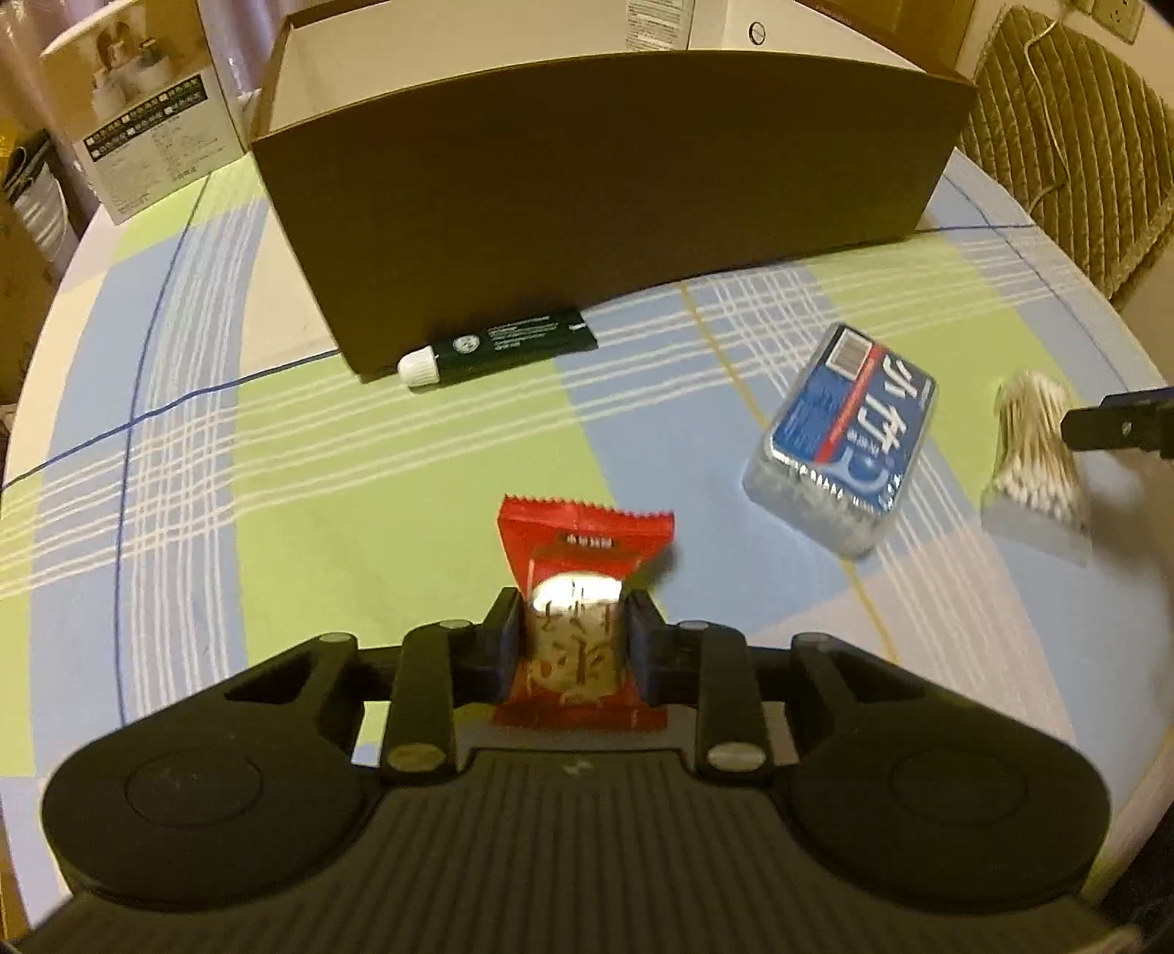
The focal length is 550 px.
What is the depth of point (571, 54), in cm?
33.0
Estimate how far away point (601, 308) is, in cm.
24.3
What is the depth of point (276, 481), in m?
0.198
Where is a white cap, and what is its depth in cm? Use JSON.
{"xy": [417, 369], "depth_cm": 21.3}
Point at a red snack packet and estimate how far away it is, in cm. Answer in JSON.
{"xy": [572, 555], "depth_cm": 14.9}
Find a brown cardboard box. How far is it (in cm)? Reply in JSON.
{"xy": [499, 164], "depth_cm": 16.0}
